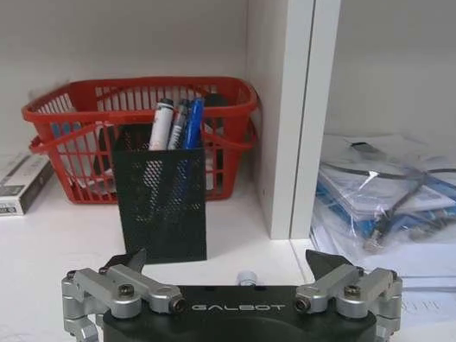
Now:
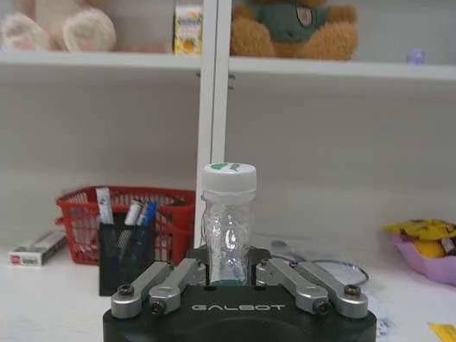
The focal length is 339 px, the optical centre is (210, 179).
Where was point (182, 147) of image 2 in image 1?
[208, 7]
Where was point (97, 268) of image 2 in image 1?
[108, 208]
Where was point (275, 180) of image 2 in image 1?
[348, 53]
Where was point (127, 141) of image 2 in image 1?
[118, 3]
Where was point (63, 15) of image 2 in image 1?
out of view
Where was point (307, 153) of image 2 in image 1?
[402, 4]
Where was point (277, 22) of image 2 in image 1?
out of view
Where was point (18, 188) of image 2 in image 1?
out of view
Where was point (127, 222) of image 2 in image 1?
[152, 140]
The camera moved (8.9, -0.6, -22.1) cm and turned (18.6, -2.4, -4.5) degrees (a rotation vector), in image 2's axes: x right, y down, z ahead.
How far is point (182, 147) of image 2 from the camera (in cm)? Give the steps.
Same point in image 1: (208, 7)
Lens distortion: small
Corrected for the turn = (208, 7) rotated by (-18.6, 2.4, 4.5) degrees = (230, 130)
Parallax in x = 230 - 182 = 48 px
Pixels from centre = 230 - 210 = 20 px
Depth = (focal length × move right - pixels from centre × move ahead) / parallax = (339 × 8.9 - 20 × (-22.1)) / 48 = (3017.1 - (-442)) / 48 = 3459.1 / 48 = 72.1 cm
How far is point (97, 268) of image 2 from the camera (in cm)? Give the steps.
Same point in image 1: (108, 208)
Lens distortion: small
Corrected for the turn = (108, 208) rotated by (-18.6, 2.4, 4.5) degrees = (109, 317)
Parallax in y = 317 - 268 = 49 px
Pixels from centre = 317 - 179 = 138 px
Depth = (focal length × move down - pixels from centre × move ahead) / parallax = (339 × (-0.6) - 138 × (-22.1)) / 49 = (-203.4 - (-3049.8)) / 49 = 2846.4 / 49 = 58.1 cm
